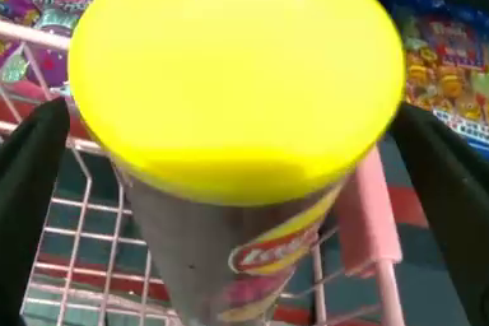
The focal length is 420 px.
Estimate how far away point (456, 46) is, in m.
0.522
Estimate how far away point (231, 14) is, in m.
0.094
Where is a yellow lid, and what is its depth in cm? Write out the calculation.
Location: (237, 56)
Edges: (69, 75), (403, 75)
Apparent size = 403 - 69 = 334 px
True size ~ 7.2 cm
Depth = focal length * true size / apparent size = 420 * 7.2 / 334 = 9.1 cm
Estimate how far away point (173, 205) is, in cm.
8.8
